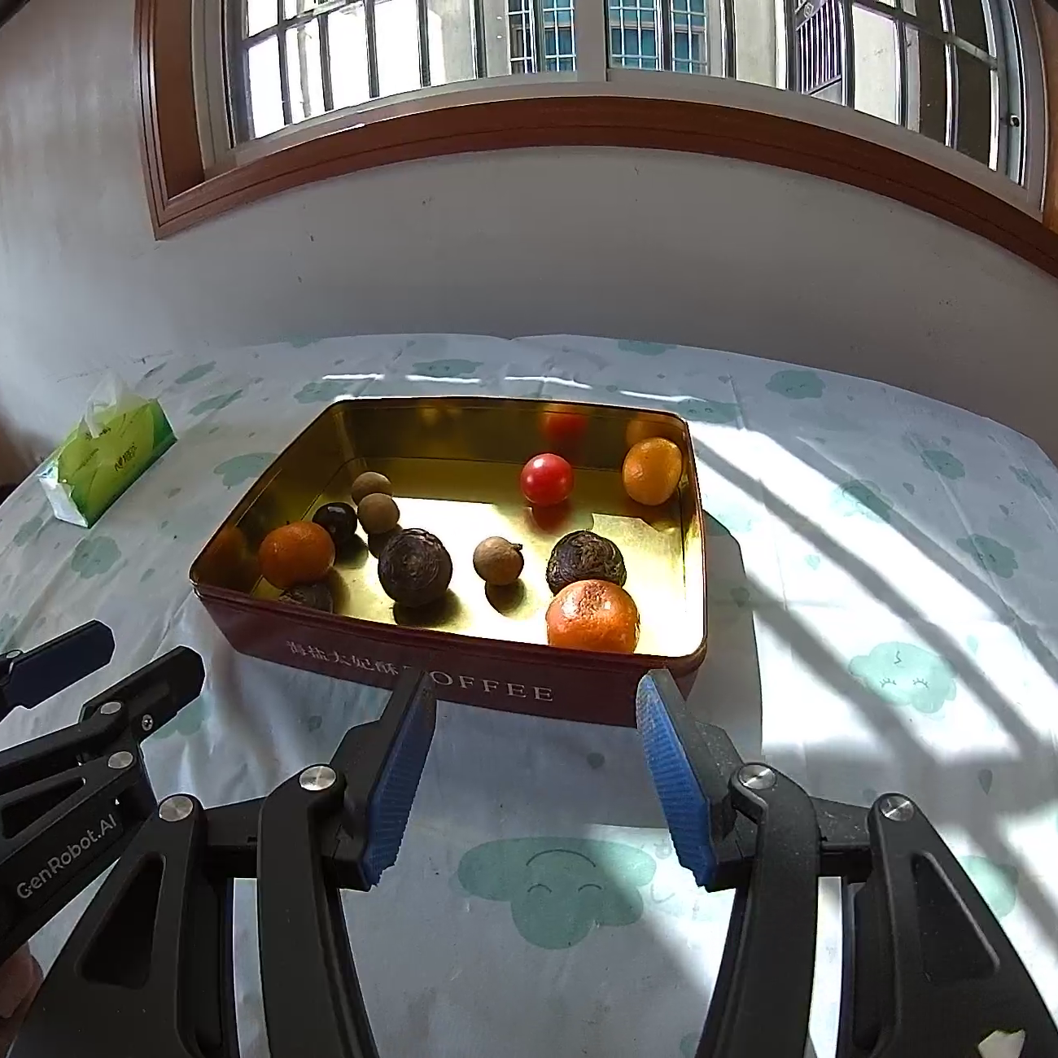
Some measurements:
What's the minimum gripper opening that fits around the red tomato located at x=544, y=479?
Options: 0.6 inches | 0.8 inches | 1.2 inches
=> 1.2 inches
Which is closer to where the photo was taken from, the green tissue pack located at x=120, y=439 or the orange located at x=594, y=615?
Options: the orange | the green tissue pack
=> the orange
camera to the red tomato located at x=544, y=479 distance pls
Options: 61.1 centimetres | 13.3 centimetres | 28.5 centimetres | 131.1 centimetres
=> 28.5 centimetres
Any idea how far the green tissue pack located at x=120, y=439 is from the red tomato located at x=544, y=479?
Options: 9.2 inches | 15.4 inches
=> 15.4 inches
